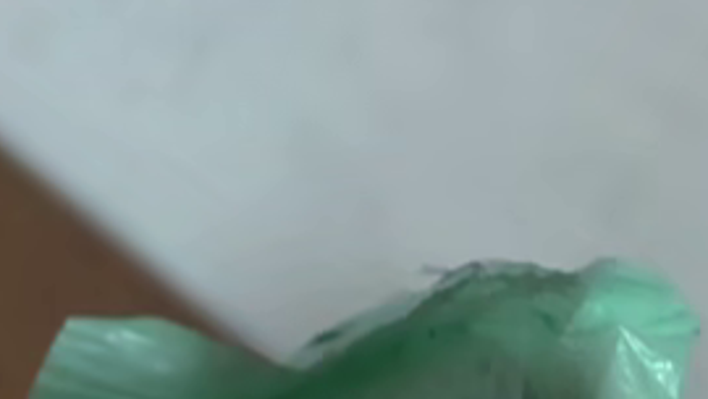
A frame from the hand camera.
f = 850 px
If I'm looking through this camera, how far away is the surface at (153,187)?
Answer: Approx. 29.6 centimeters.
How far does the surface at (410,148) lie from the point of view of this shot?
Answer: Approx. 24.5 centimeters.
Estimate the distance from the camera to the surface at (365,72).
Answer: Approx. 24.1 centimeters.
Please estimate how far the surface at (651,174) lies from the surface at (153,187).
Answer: Approx. 16.5 centimeters.
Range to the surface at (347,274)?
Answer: Approx. 27.3 centimeters.
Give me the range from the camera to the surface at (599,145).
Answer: Approx. 21.9 centimeters.
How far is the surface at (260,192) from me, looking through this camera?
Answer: Approx. 27.6 centimeters.
